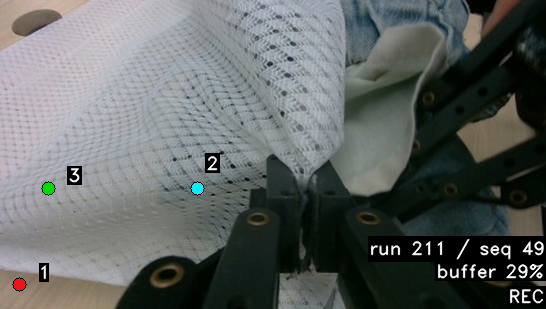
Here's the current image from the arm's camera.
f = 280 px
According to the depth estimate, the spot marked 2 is 114 millimetres from the camera.
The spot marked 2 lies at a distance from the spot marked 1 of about 155 millimetres.
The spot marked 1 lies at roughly 173 millimetres from the camera.
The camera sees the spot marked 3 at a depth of 147 millimetres.
